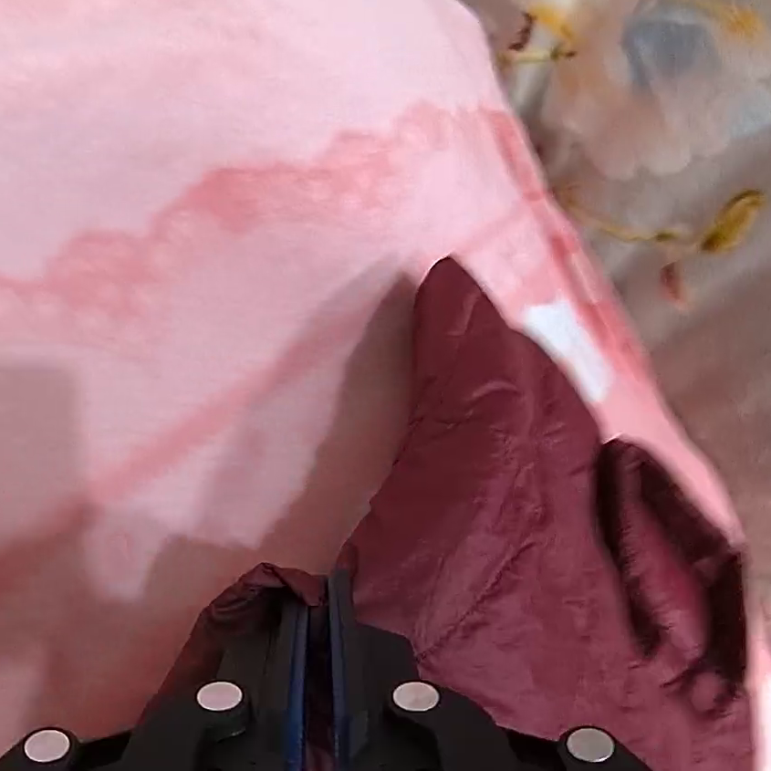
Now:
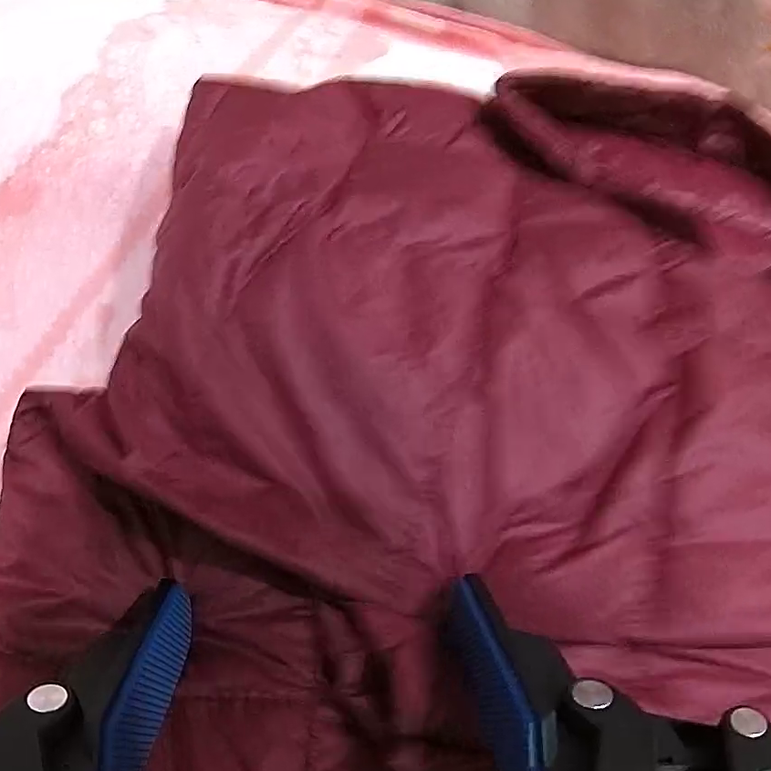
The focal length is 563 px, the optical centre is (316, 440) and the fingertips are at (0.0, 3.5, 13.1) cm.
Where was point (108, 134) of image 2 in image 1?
[350, 221]
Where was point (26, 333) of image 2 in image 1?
[164, 394]
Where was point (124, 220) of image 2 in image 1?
[302, 327]
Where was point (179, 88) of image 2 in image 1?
[424, 225]
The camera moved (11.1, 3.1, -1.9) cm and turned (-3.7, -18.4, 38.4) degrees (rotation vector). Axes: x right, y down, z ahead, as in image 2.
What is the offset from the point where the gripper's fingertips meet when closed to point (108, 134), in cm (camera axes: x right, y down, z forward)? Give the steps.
Match in image 1: (350, 221)
Lens distortion: too large to triangulate
Estimated depth: about 22.5 cm
Right of the camera: about -9.9 cm
Down from the camera: about -14.5 cm
Offset = (right, down, depth) - fingertips = (-9.9, -14.5, 22.5) - (0.0, 3.5, 13.1) = (-9.9, -18.0, 9.4) cm
Between the fingers? no
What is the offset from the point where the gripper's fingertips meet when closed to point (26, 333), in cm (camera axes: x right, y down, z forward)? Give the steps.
Match in image 1: (164, 394)
Lens distortion: too large to triangulate
Estimated depth: about 18.0 cm
Right of the camera: about -10.4 cm
Down from the camera: about -3.8 cm
Offset = (right, down, depth) - fingertips = (-10.4, -3.8, 18.0) - (0.0, 3.5, 13.1) = (-10.4, -7.3, 4.9) cm
Between the fingers? no
